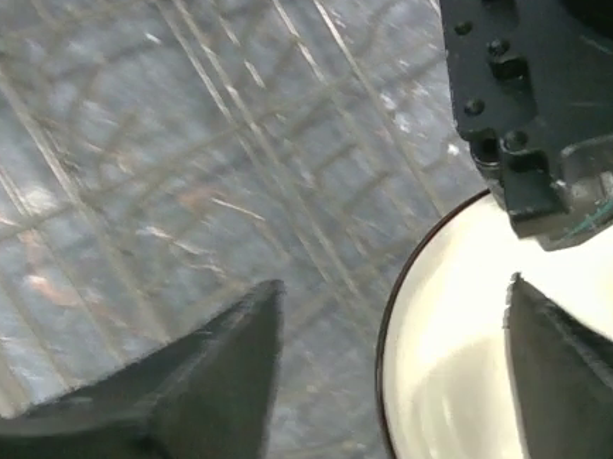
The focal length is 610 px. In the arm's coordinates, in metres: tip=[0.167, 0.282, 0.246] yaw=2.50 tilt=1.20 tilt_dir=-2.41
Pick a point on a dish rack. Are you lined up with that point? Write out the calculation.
Dish rack: pixel (126, 116)
Where the gripper would land if it went straight down: (392, 292)
Gap right in the picture ≈ -0.060 m
Gap up in the picture ≈ 0.134 m
Picture right, in the arm's axes = (cos(yaw), sin(yaw)) = (cos(2.50), sin(2.50)) = (-0.801, 0.598)
Picture up, in the arm's axes = (-sin(yaw), cos(yaw)) = (-0.598, -0.801)
Move = gap right × picture right + gap up × picture up = -0.060 × (-0.801, 0.598) + 0.134 × (-0.598, -0.801) = (-0.032, -0.143) m
Goal = tip + move = (0.167, 0.282) + (-0.032, -0.143) = (0.135, 0.139) m
Distance to move = √((-0.032)² + (-0.143)²) = 0.147 m
Lined up (within 0.02 m)? 0.147 ≥ 0.02, so no
